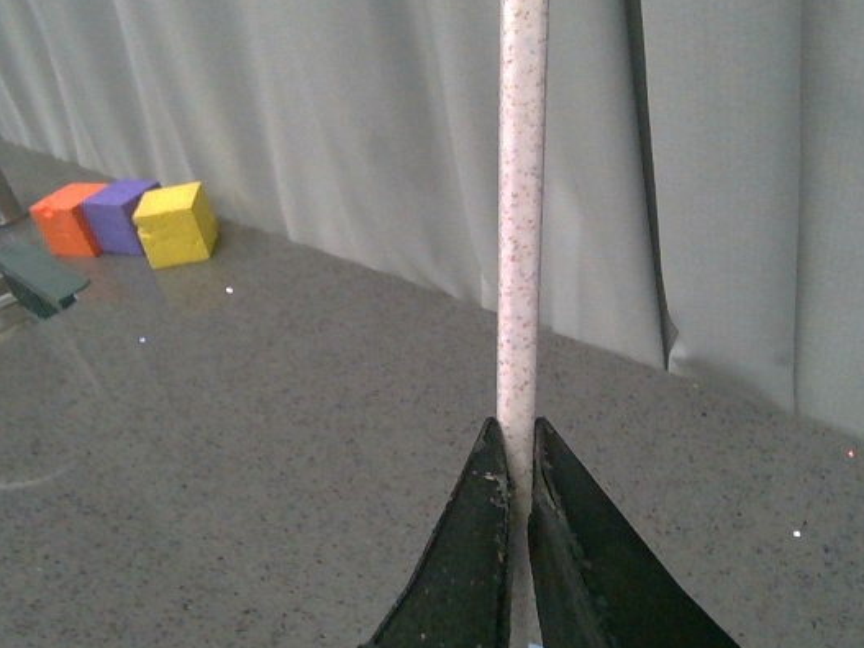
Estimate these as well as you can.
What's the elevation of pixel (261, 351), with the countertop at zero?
~0.000 m
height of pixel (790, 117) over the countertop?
~0.185 m
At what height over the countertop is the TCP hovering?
~0.232 m
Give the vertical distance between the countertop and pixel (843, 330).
~0.054 m
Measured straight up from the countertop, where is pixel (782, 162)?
~0.163 m
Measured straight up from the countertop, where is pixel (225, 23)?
~0.222 m
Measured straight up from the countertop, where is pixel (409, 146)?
~0.130 m
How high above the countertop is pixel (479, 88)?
~0.181 m
